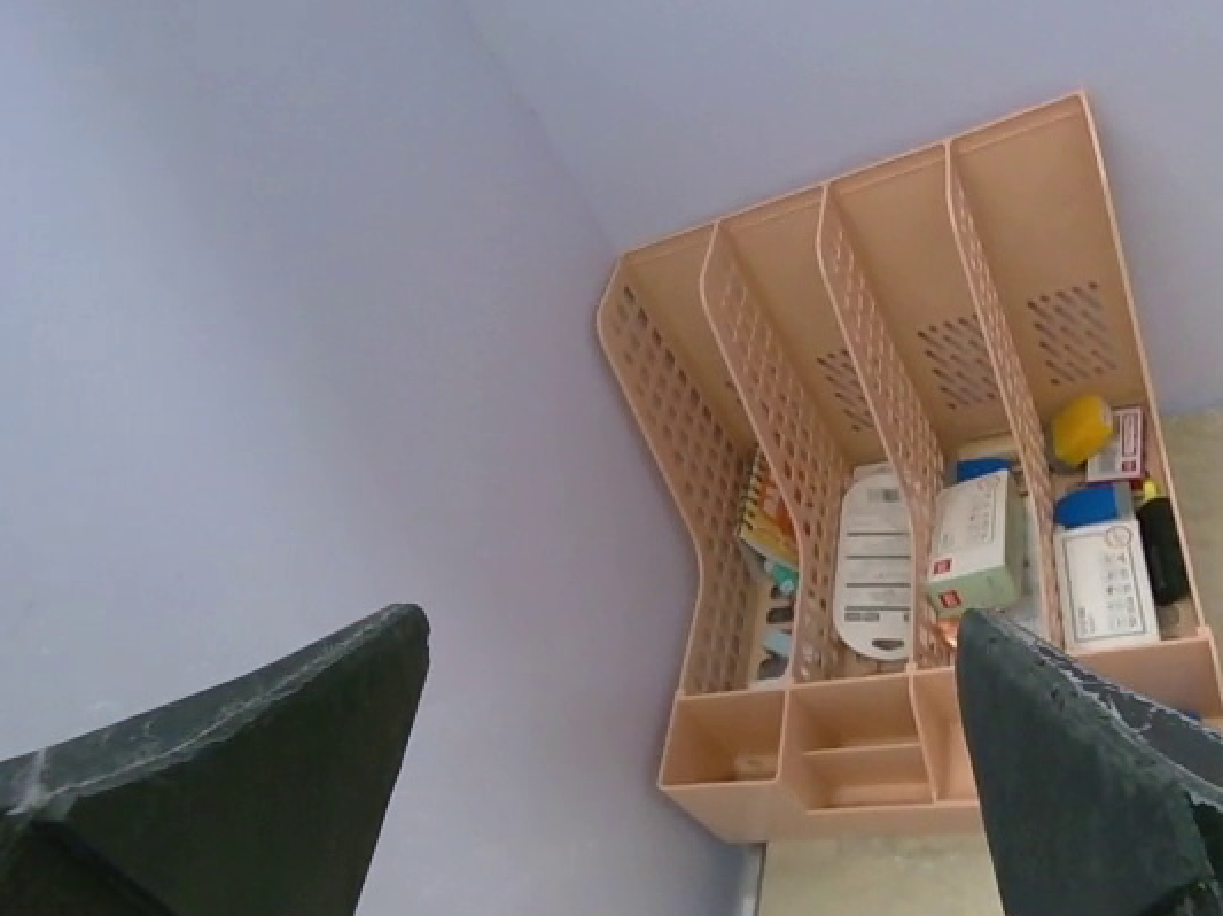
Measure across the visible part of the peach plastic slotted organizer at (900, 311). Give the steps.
Real size ≈ 41.5 cm
Edge pixels: (855, 173), (943, 830)
Size in pixels = √((943 − 855)² + (830 − 173)²) = 663 px
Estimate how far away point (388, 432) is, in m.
0.433
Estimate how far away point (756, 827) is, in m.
0.582
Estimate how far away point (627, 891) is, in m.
0.528
